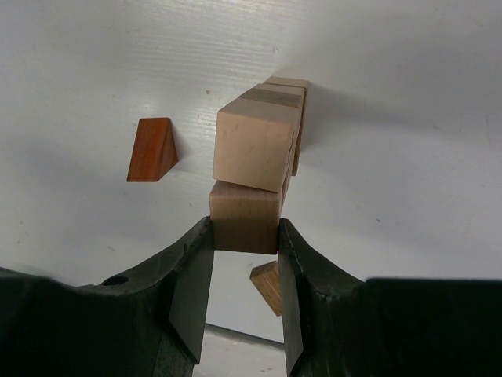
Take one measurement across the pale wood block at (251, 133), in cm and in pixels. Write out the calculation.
True size: about 3.1 cm
Edge pixels: (217, 127), (295, 141)
Size in the image = sqrt((295 - 217)^2 + (141 - 127)^2) = 79 px
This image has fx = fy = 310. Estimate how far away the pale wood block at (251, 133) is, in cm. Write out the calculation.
Depth = focal length * true size / size in the image = 310 * 3.1 / 79 = 12.2 cm
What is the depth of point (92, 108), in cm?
27.9
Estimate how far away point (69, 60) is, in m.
0.261
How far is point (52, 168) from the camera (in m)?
0.318
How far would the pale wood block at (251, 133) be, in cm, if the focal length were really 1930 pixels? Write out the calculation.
Depth = focal length * true size / size in the image = 1930 * 3.1 / 79 = 75.7 cm
